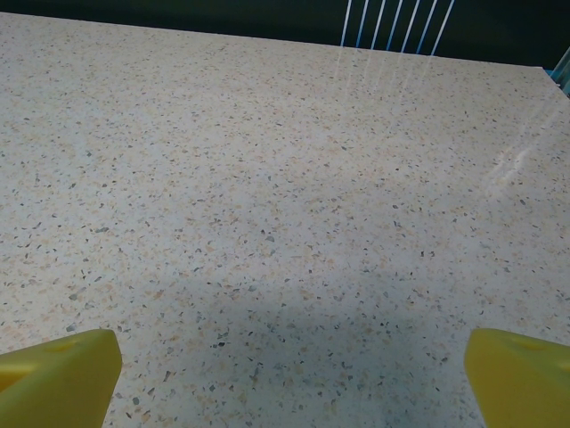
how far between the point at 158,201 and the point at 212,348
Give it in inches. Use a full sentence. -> A straight line from the point at 158,201 to the point at 212,348 would be 4.2 inches long.
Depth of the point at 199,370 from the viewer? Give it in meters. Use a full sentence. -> The range from the camera to the point at 199,370 is 0.163 meters.
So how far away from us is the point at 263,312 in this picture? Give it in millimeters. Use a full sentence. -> The depth of the point at 263,312 is 184 millimeters.
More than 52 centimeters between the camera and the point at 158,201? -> no
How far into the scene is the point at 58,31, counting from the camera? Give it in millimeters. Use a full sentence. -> Along the camera's viewing axis, the point at 58,31 is 367 millimeters out.
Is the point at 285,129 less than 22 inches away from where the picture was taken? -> yes
